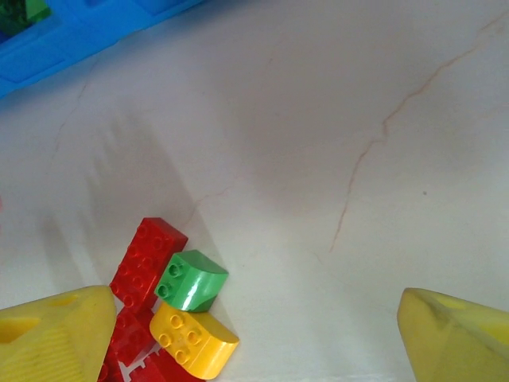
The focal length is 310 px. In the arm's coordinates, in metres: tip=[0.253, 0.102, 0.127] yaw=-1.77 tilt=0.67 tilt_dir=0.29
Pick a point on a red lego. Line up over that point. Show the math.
Red lego: pixel (157, 240)
Where the gripper would land: (318, 262)
Error right in the picture ≈ -0.110 m
Error up in the picture ≈ 0.013 m
Picture right, in the arm's axes = (cos(yaw), sin(yaw)) = (cos(-1.77), sin(-1.77)) = (-0.198, -0.980)
Picture up, in the arm's axes = (-sin(yaw), cos(yaw)) = (0.980, -0.198)
Move = error right × picture right + error up × picture up = -0.110 × (-0.198, -0.980) + 0.013 × (0.980, -0.198) = (0.035, 0.105) m
Goal = tip + move = (0.253, 0.102) + (0.035, 0.105) = (0.288, 0.207) m
Length of the move = √(0.035² + 0.105²) = 0.111 m
Lined up before the move (within 0.02 m)? 0.111 ≥ 0.02, so no
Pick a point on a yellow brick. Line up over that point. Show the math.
Yellow brick: pixel (196, 340)
Where the gripper would land: (318, 262)
Error right in the picture ≈ -0.077 m
Error up in the picture ≈ -0.052 m
Picture right, in the arm's axes = (cos(yaw), sin(yaw)) = (cos(-1.77), sin(-1.77)) = (-0.198, -0.980)
Picture up, in the arm's axes = (-sin(yaw), cos(yaw)) = (0.980, -0.198)
Move = error right × picture right + error up × picture up = -0.077 × (-0.198, -0.980) + (-0.052) × (0.980, -0.198) = (-0.036, 0.086) m
Goal = tip + move = (0.253, 0.102) + (-0.036, 0.086) = (0.217, 0.188) m
Length of the move = √((-0.036)² + 0.086²) = 0.093 m
Lined up before the move (within 0.02 m)? 0.093 ≥ 0.02, so no
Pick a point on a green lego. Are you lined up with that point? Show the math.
Green lego: pixel (192, 282)
Where the gripper would land: (318, 262)
Error right in the picture ≈ -0.079 m
Error up in the picture ≈ -0.014 m
Picture right, in the arm's axes = (cos(yaw), sin(yaw)) = (cos(-1.77), sin(-1.77)) = (-0.198, -0.980)
Picture up, in the arm's axes = (-sin(yaw), cos(yaw)) = (0.980, -0.198)
Move = error right × picture right + error up × picture up = -0.079 × (-0.198, -0.980) + (-0.014) × (0.980, -0.198) = (0.002, 0.080) m
Goal = tip + move = (0.253, 0.102) + (0.002, 0.080) = (0.255, 0.182) m
Length of the move = √(0.002² + 0.080²) = 0.080 m
Lined up (within 0.02 m)? 0.080 ≥ 0.02, so no
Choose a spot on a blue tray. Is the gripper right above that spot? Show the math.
Blue tray: pixel (80, 28)
Where the gripper would land: (318, 262)
Error right in the picture ≈ -0.160 m
Error up in the picture ≈ 0.165 m
Picture right, in the arm's axes = (cos(yaw), sin(yaw)) = (cos(-1.77), sin(-1.77)) = (-0.198, -0.980)
Picture up, in the arm's axes = (-sin(yaw), cos(yaw)) = (0.980, -0.198)
Move = error right × picture right + error up × picture up = -0.160 × (-0.198, -0.980) + 0.165 × (0.980, -0.198) = (0.193, 0.124) m
Goal = tip + move = (0.253, 0.102) + (0.193, 0.124) = (0.446, 0.226) m
Length of the move = √(0.193² + 0.124²) = 0.229 m
Lined up (within 0.02 m)? 0.229 ≥ 0.02, so no
